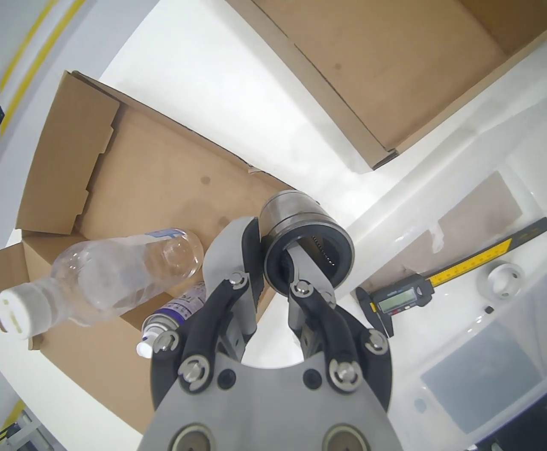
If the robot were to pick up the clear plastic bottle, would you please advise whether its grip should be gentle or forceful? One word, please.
Gentle
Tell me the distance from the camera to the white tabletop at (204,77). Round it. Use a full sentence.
Seen from the camera, the white tabletop at (204,77) lies at a depth of 25 centimeters.
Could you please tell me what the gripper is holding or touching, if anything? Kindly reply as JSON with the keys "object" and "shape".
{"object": "metal part with a dark rim", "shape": "hollow cylinder"}
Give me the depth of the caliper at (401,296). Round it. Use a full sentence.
The estimated depth of the caliper at (401,296) from the camera is 22 centimeters.
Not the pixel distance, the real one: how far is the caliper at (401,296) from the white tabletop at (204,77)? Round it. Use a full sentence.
A string stretched from the caliper at (401,296) to the white tabletop at (204,77) would measure 35 centimeters.
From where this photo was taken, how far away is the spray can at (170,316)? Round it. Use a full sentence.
The spray can at (170,316) lies at roughly 19 centimeters from the camera.
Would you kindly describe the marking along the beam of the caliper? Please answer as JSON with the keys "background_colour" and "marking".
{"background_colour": "yellow", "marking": "dark measuring scale"}
